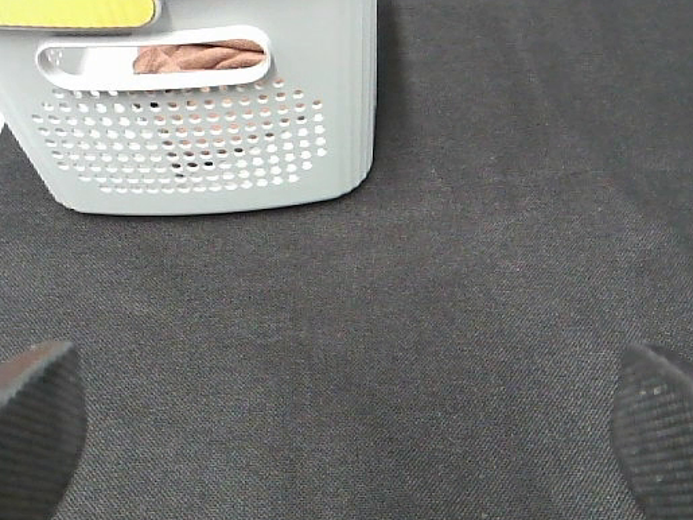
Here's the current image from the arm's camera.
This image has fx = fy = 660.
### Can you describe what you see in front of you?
I see a dark, woven cloth surface with a pale grey plastic basket standing at the upper left. The basket has rows of small holes and a handle slot, through which some brown material shows, and something yellow is at its top. My two gripper fingers are visible at the lower left and lower right edges.

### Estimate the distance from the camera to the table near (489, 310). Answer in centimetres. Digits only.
39.4

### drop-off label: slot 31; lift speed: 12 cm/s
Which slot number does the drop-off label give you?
The drop-off label gives slot 31.

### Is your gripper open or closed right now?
It is open.

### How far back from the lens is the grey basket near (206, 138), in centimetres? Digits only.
38.4

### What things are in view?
A pale grey perforated basket, brown material inside it, something yellow at its top, a dark cloth surface and two gripper fingers are in view.

